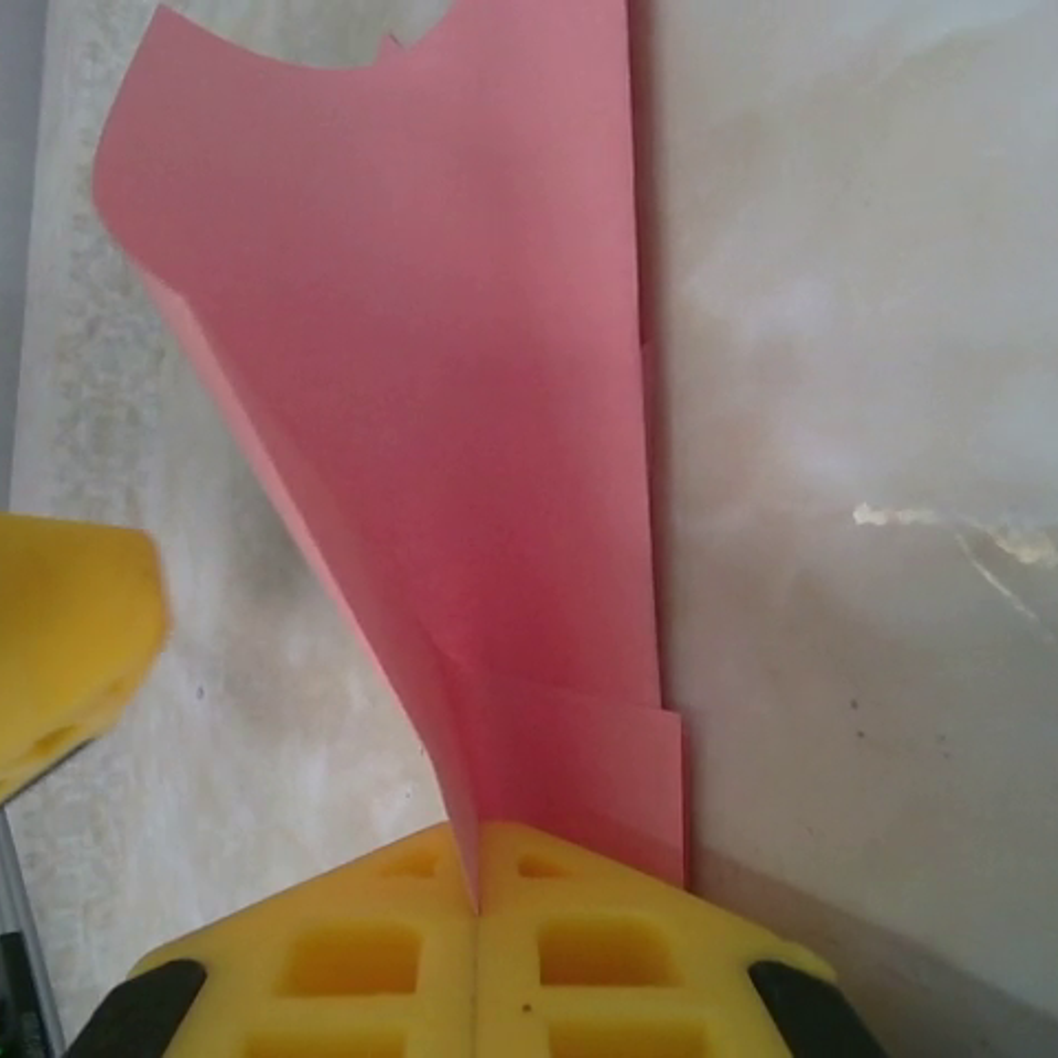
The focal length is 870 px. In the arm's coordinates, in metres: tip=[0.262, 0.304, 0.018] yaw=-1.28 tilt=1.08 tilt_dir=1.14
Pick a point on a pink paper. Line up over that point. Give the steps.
Pink paper: pixel (382, 252)
Going straight down, the gripper lands at: (561, 855)
Offset right in the image: about -0.015 m
Offset up in the image: about 0.075 m
Image right, in the arm's axes = (cos(yaw), sin(yaw)) = (cos(-1.28), sin(-1.28)) = (0.287, -0.958)
Image up, in the arm's axes = (-sin(yaw), cos(yaw)) = (0.958, 0.287)
Move = offset right * image right + offset up * image up = -0.015 * (0.287, -0.958) + 0.075 * (0.958, 0.287) = (0.068, 0.036) m
Target = tip + move = (0.262, 0.304) + (0.068, 0.036) = (0.330, 0.340) m
Length of the move = sqrt(0.068^2 + 0.036^2) = 0.077 m
Lined up before the move (within 0.02 m)? 0.077 >= 0.02, so no
